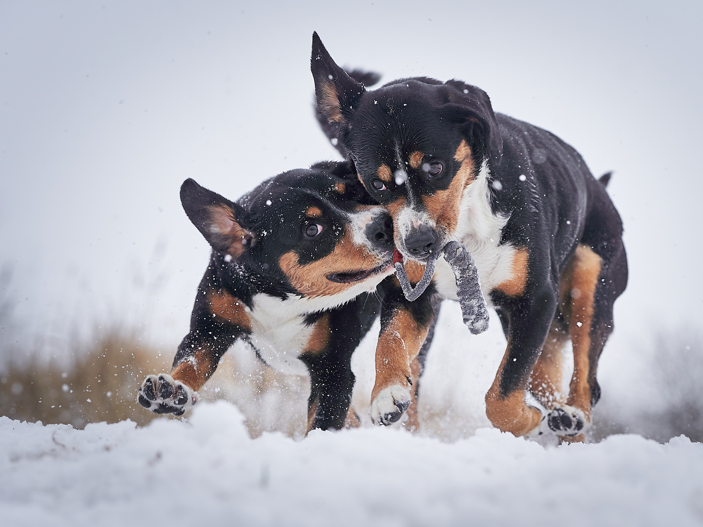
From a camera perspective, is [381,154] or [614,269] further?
[614,269]

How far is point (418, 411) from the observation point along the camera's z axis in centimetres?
502

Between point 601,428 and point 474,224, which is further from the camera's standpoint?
point 601,428

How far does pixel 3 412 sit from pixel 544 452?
9964mm

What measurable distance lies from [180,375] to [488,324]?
2.01 meters

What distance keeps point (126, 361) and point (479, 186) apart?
26.0 ft

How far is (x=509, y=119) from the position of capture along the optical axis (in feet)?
13.9

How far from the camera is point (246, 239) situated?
12.9 feet

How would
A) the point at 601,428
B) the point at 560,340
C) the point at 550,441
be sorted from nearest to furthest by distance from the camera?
the point at 550,441
the point at 560,340
the point at 601,428

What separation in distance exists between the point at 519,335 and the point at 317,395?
4.63 ft

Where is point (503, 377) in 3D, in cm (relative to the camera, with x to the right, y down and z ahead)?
(94, 70, 342)

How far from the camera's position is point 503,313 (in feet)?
13.8

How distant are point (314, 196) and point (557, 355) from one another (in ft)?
8.43

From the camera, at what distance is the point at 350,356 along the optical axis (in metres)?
4.00

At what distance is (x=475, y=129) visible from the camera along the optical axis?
341cm

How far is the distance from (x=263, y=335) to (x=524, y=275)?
1.89 m

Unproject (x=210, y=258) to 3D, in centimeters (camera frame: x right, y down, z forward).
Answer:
(-108, -4, 428)

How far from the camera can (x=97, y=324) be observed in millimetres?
9445

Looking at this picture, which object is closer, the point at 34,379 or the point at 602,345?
the point at 602,345

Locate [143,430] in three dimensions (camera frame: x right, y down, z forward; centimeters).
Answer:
(-76, 61, 203)

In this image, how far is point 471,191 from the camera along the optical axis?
11.5ft

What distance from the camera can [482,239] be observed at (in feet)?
11.9

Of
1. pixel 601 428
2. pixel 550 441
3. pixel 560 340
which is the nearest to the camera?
pixel 550 441
